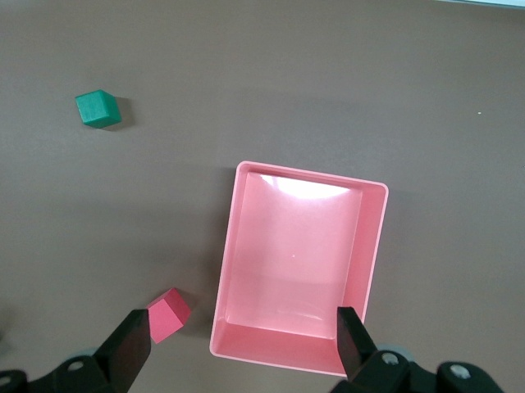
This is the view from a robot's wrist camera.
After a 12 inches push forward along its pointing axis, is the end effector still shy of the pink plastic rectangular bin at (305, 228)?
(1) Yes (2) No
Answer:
1
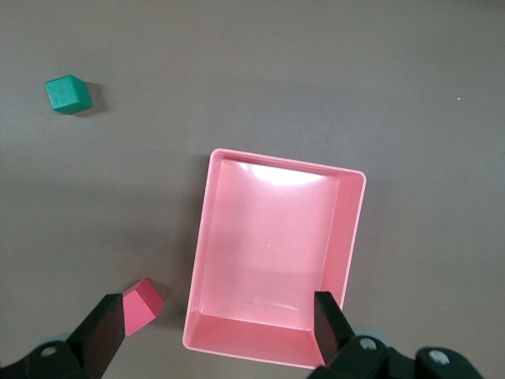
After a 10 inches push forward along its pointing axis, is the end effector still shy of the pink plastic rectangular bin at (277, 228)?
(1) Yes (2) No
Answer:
1
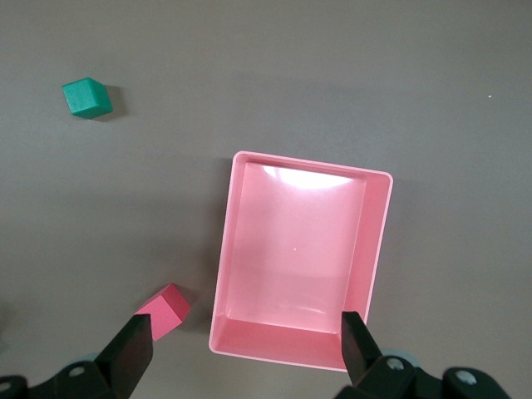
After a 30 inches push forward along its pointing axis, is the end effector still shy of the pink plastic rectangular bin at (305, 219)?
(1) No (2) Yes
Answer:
1
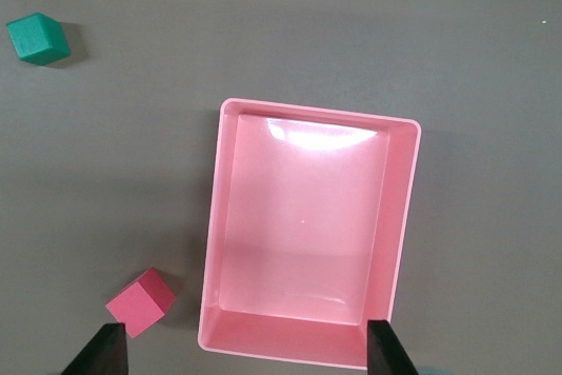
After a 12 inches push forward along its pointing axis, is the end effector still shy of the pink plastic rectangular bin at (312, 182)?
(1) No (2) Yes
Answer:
2
